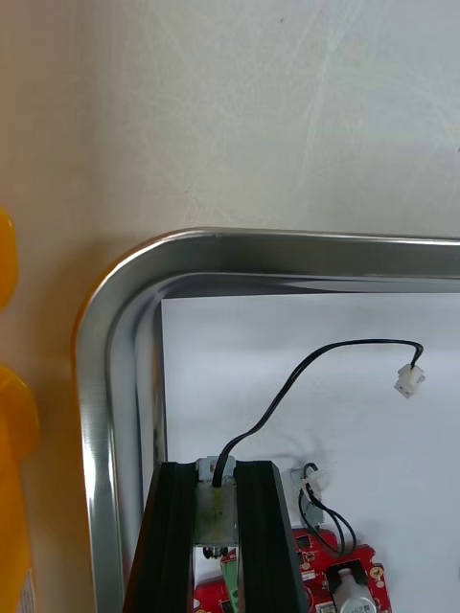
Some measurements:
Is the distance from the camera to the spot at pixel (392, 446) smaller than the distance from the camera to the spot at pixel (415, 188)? no
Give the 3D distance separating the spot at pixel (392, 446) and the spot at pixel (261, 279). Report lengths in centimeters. 11
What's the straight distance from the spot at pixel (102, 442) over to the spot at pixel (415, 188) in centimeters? 13
